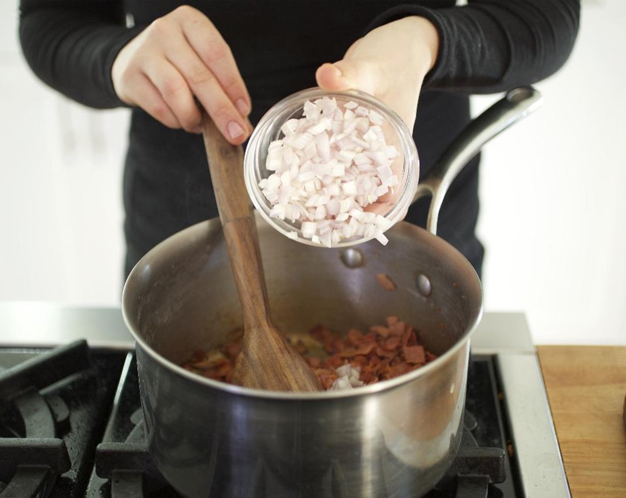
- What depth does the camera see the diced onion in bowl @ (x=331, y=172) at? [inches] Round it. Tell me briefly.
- From the lens, the diced onion in bowl @ (x=331, y=172) is about 24 inches away.
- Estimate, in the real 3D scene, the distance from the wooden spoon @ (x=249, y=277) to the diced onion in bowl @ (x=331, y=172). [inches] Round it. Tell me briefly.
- The distance from the wooden spoon @ (x=249, y=277) to the diced onion in bowl @ (x=331, y=172) is 3 inches.
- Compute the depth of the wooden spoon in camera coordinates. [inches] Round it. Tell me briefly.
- The range from the camera to the wooden spoon is 25 inches.
